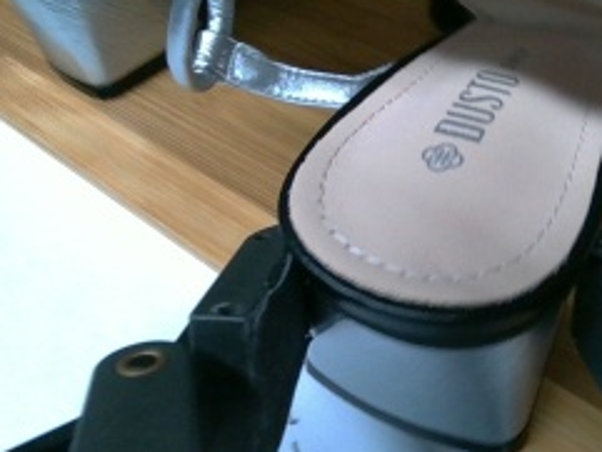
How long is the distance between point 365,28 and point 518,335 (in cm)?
16.6

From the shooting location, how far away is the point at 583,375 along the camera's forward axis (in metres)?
0.117

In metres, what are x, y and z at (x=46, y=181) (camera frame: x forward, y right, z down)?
(0.196, -0.083, -0.015)

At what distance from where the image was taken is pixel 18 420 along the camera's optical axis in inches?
5.83

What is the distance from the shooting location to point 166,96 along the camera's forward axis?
20.6cm

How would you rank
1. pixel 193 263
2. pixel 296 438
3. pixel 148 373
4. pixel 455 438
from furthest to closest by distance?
pixel 193 263, pixel 296 438, pixel 455 438, pixel 148 373

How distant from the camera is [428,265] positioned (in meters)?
0.073

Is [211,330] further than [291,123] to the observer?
No

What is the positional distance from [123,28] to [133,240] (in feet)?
0.252

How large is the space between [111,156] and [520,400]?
14.9 cm

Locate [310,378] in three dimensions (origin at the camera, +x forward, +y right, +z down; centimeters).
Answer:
(13.0, 0.3, 3.6)

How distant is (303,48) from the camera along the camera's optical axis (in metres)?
0.209

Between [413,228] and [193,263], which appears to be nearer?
[413,228]

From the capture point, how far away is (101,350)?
155 mm

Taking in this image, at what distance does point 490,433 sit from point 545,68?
0.255 feet

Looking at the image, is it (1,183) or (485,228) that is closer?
(485,228)

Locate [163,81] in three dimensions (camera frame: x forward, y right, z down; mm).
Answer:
(212, -50, -54)

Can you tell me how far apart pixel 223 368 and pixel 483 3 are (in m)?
0.130

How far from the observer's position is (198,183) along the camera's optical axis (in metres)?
0.172

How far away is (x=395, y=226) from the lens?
7.9cm

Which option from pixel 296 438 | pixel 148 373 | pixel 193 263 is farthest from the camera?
pixel 193 263

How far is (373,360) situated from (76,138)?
149 mm

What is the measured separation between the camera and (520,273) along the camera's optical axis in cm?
7.0
